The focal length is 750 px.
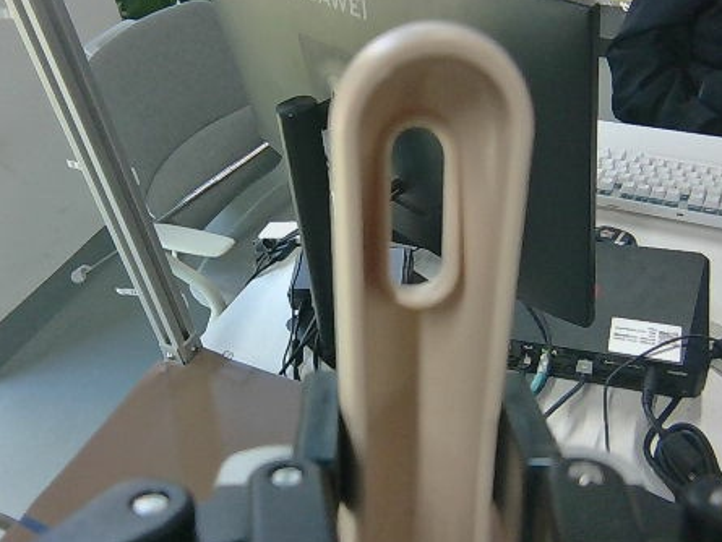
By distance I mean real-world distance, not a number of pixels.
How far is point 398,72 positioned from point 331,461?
0.062 meters

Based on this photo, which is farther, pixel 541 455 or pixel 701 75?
pixel 701 75

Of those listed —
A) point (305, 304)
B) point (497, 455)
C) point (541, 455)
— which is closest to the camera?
point (541, 455)

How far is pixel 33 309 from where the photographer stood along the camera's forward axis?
2227 millimetres

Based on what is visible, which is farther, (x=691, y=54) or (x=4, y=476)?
(x=4, y=476)

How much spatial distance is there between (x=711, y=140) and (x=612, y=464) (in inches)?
46.78

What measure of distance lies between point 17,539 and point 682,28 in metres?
1.362

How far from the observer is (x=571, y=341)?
2.641ft

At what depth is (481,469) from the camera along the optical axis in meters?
0.145

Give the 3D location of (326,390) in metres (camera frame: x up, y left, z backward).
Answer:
(-0.023, 0.007, -0.144)

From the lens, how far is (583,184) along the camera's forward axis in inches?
23.06

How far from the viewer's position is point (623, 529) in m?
0.094

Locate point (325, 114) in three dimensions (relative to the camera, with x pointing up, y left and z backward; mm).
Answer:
(151, 34, -720)

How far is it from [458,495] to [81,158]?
25.13 inches

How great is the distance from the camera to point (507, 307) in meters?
0.131

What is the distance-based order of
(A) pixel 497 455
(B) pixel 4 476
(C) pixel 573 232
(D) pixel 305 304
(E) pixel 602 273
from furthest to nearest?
(B) pixel 4 476 > (D) pixel 305 304 > (E) pixel 602 273 > (C) pixel 573 232 > (A) pixel 497 455

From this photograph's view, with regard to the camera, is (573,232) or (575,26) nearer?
(575,26)

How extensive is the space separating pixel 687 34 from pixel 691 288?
2.526 ft

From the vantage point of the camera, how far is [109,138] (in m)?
0.702

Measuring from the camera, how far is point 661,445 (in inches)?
28.35

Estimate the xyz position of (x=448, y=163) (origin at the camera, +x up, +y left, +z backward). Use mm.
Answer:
(19, -15, -132)

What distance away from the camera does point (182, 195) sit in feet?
5.261

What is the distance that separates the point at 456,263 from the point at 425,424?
0.035 metres
